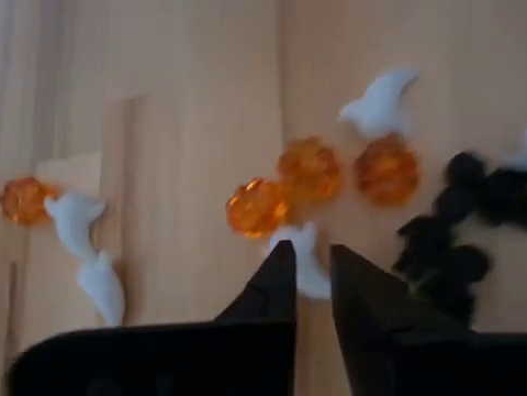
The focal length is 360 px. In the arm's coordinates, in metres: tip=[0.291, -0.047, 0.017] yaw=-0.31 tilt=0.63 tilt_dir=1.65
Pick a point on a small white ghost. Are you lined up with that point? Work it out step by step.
Small white ghost: at (305, 244)
Where the gripper would land if lowered vertically: (343, 266)
Error right in the image ≈ -0.012 m
Error up in the image ≈ 0.008 m
Image right, in the arm's axes = (cos(yaw), sin(yaw)) = (cos(-0.31), sin(-0.31)) = (0.952, -0.305)
Image up, in the arm's axes = (-sin(yaw), cos(yaw)) = (0.305, 0.952)
Move = error right × image right + error up × image up = -0.012 × (0.952, -0.305) + 0.008 × (0.305, 0.952) = (-0.009, 0.011) m
New position = tip + move = (0.291, -0.047) + (-0.009, 0.011) = (0.282, -0.036) m
Length of the move = √((-0.009)² + 0.011²) = 0.014 m
Lined up (within 0.02 m)? 0.014 < 0.02, so yes
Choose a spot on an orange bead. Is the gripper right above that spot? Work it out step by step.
Orange bead: at (260, 207)
Where the gripper would land if lowered vertically: (343, 266)
Error right in the image ≈ -0.027 m
Error up in the image ≈ 0.022 m
Image right, in the arm's axes = (cos(yaw), sin(yaw)) = (cos(-0.31), sin(-0.31)) = (0.952, -0.305)
Image up, in the arm's axes = (-sin(yaw), cos(yaw)) = (0.305, 0.952)
Move = error right × image right + error up × image up = -0.027 × (0.952, -0.305) + 0.022 × (0.305, 0.952) = (-0.019, 0.029) m
New position = tip + move = (0.291, -0.047) + (-0.019, 0.029) = (0.272, -0.018) m
Length of the move = √((-0.019)² + 0.029²) = 0.035 m
Lined up (within 0.02 m)? 0.035 ≥ 0.02, so no
